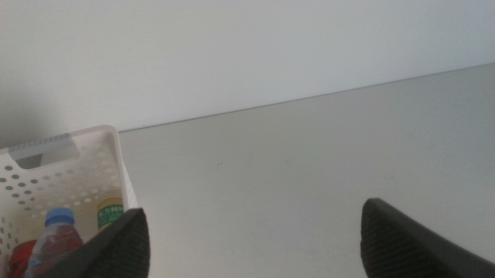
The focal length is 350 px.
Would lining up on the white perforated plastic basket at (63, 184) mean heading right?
No
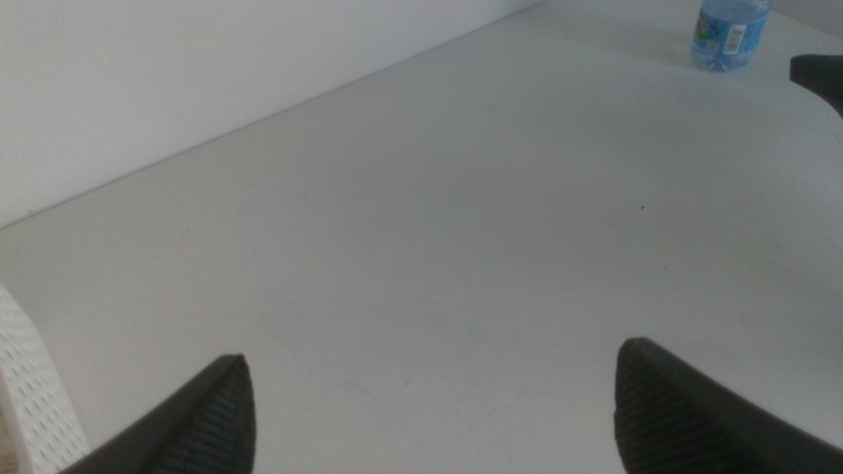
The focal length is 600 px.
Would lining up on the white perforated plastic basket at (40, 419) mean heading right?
No
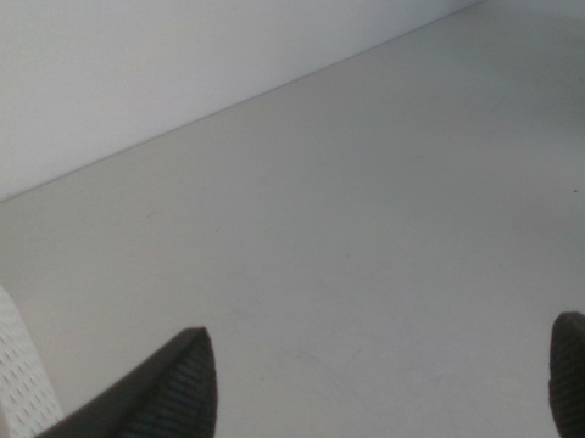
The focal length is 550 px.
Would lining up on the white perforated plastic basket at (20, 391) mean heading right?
No
